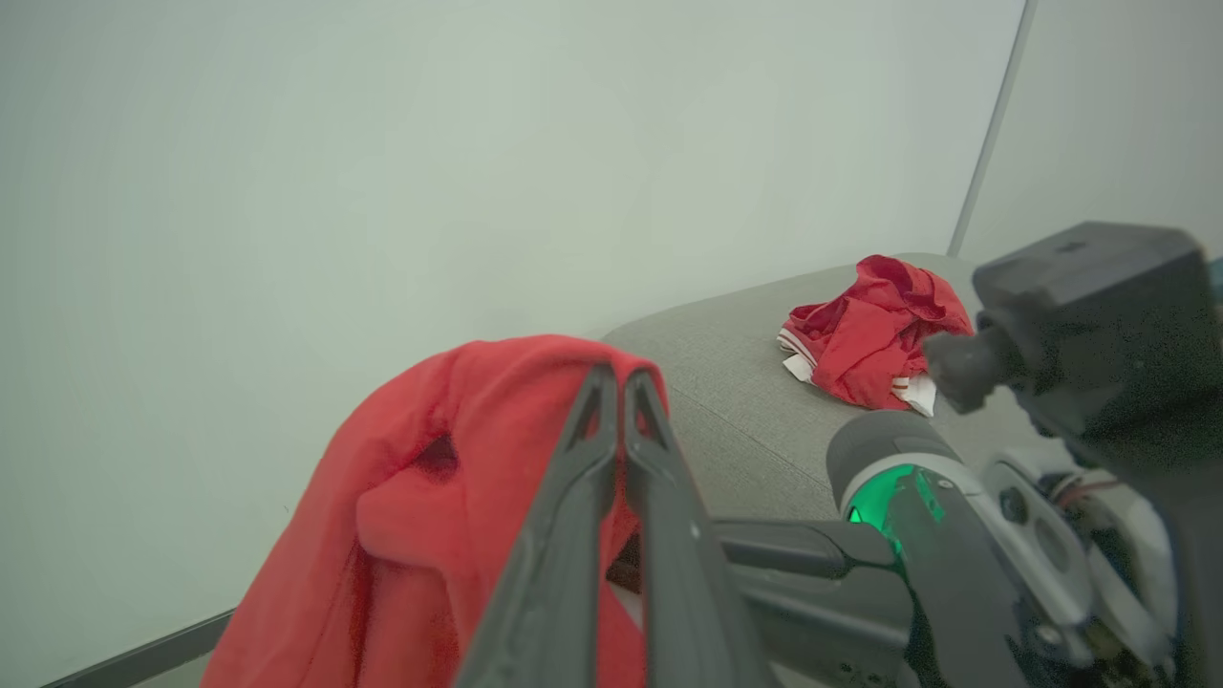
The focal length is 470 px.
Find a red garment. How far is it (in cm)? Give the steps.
Pixel: (860, 333)
Endpoints: (824, 389), (925, 270)
Size in pixels = √((925 − 824)² + (389 − 270)²) = 156 px
True size ≈ 17.3 cm
Distance = focal length × true size / size in pixels = 470 × 17.3 / 156 = 52.1 cm
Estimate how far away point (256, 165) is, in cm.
42.0
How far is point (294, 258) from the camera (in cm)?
46.7
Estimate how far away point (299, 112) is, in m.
0.424
